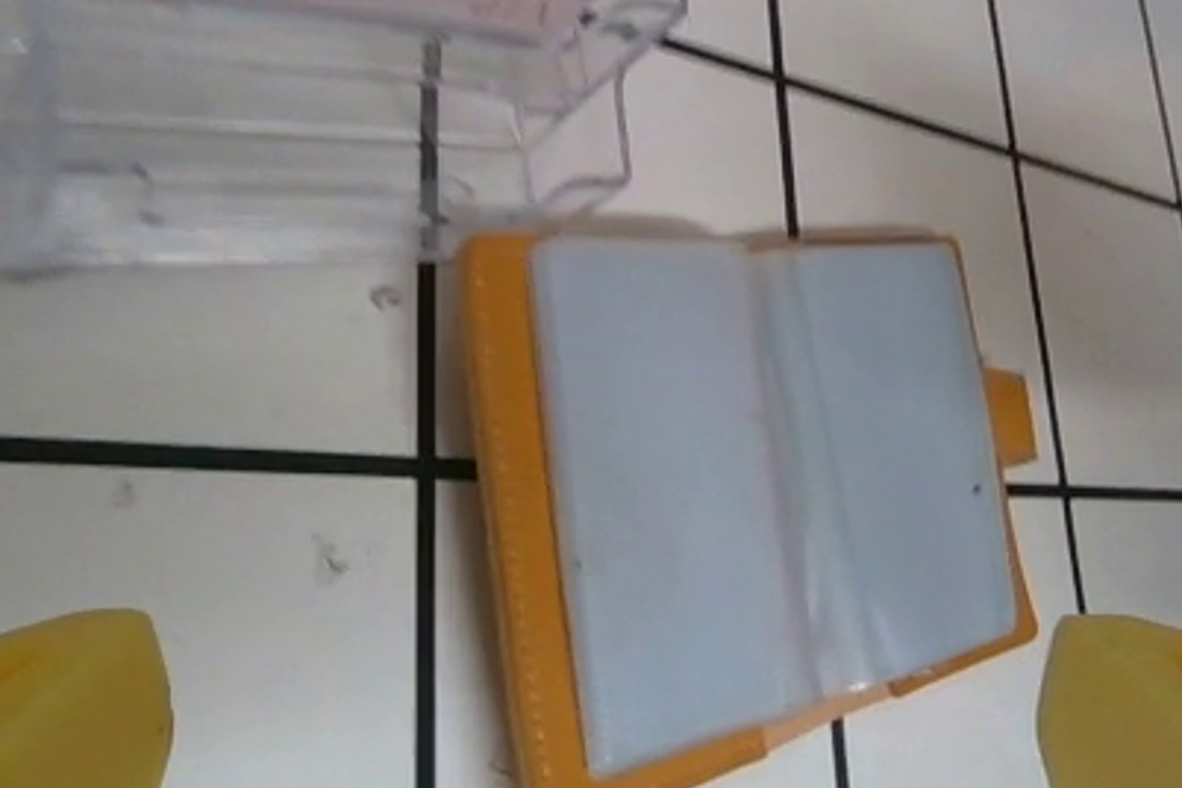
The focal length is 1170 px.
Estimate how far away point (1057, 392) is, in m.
0.33
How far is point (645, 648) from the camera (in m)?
0.21
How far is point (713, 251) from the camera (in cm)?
24.6
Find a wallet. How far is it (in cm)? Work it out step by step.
Position in the image: (721, 577)
Edges: (734, 243), (786, 740)
Apparent span = √((786 − 734)² + (740 − 243)²) = 500 px
Real span ≈ 10.1 cm
Distance = focal length × real span / apparent span = 1170 × 10.1 / 500 = 23.6 cm
